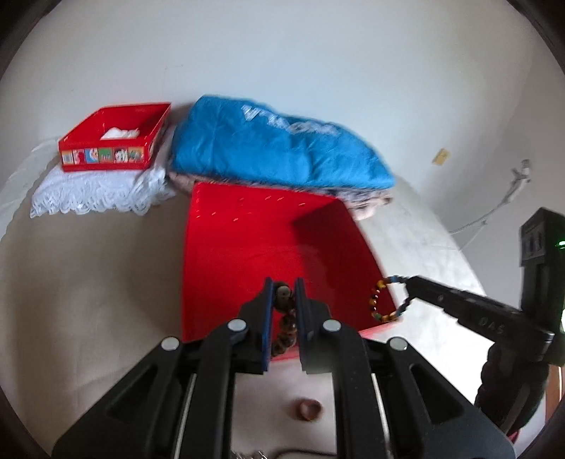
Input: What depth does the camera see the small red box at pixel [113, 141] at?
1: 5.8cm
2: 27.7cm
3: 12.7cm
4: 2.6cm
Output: 2
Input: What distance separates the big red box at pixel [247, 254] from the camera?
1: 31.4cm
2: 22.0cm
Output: 1
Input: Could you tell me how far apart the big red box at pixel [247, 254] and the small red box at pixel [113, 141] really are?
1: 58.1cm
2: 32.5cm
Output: 2
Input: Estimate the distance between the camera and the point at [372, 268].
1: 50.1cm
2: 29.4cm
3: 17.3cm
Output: 2
